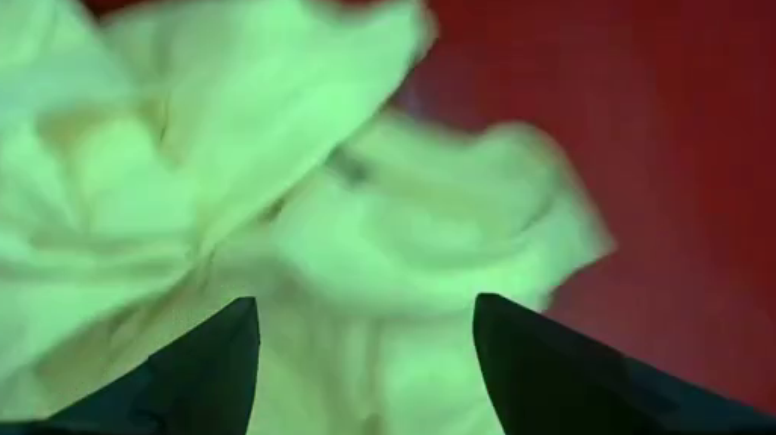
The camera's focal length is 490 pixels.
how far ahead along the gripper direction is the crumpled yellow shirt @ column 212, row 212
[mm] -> About 132 millimeters
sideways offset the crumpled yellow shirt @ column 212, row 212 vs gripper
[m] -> Left by 0.061 meters
